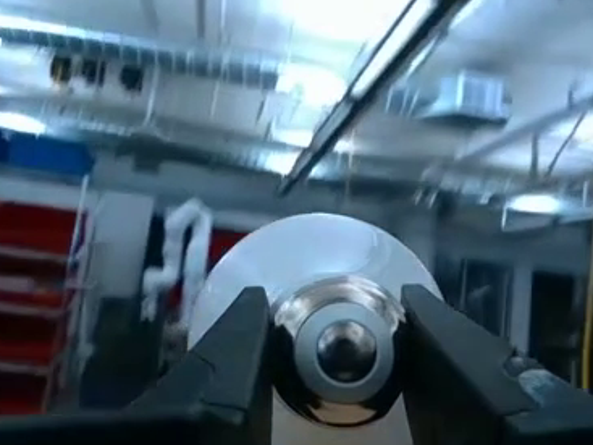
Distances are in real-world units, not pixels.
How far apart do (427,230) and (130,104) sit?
9.352 feet

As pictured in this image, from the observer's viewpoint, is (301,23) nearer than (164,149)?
Yes

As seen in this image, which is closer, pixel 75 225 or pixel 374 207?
pixel 75 225

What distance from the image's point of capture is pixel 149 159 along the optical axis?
4.844 metres

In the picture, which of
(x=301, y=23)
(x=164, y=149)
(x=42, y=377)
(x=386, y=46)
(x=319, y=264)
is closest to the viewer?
(x=319, y=264)

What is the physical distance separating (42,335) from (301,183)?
9.061ft

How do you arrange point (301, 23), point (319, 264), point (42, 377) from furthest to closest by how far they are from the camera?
point (301, 23), point (42, 377), point (319, 264)

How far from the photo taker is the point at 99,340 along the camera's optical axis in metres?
3.325

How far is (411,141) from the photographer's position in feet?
15.060

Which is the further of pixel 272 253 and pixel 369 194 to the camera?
pixel 369 194

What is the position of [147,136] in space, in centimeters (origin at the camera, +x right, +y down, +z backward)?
(-132.9, -76.4, -465.2)

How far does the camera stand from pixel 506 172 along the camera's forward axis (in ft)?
15.989

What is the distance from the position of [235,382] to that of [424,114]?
4070 millimetres

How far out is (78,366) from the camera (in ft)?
10.622

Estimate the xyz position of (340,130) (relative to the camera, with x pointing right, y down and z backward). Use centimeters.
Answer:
(29.8, -63.2, -360.1)

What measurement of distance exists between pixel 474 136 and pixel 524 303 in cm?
153.7

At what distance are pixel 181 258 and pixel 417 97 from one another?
7.561 ft

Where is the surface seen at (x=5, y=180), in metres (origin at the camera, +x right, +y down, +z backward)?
(-1.803, -0.260, -3.202)

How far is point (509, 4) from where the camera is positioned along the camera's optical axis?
10.491 ft

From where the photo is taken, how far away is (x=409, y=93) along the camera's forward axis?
12.871 feet

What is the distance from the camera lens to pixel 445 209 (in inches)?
191.42

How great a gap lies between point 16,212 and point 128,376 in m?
1.206

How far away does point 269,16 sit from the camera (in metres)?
3.489
